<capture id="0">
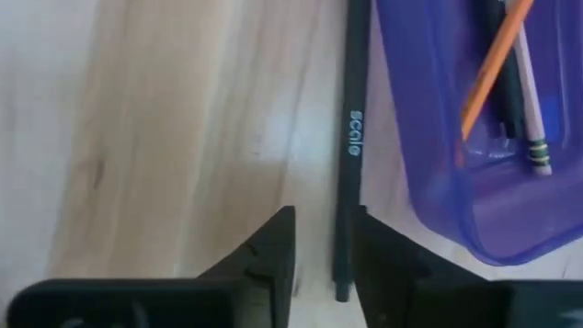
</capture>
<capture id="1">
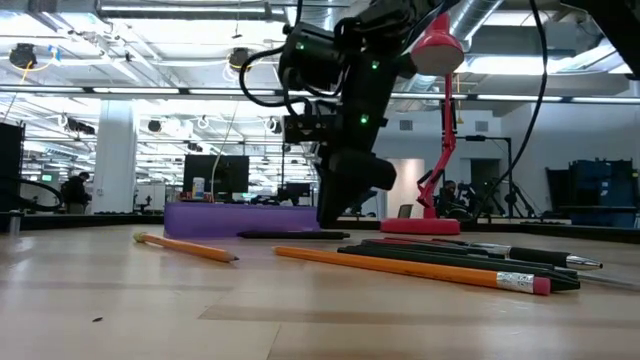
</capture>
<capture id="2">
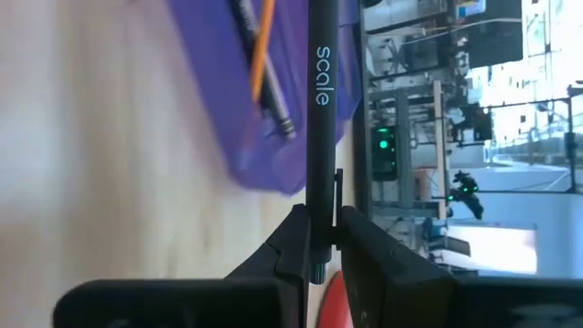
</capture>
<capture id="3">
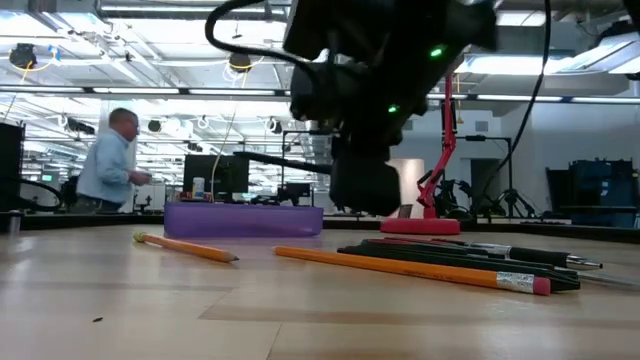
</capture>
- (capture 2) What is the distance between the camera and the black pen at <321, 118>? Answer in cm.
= 9.2
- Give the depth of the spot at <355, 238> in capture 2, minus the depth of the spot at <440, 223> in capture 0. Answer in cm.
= -4.3
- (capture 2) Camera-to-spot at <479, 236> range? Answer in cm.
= 369.7
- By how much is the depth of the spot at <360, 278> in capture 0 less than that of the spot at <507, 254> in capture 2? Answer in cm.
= 341.6
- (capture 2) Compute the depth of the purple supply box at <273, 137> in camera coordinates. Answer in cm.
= 23.7
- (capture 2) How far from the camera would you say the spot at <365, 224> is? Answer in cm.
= 8.7
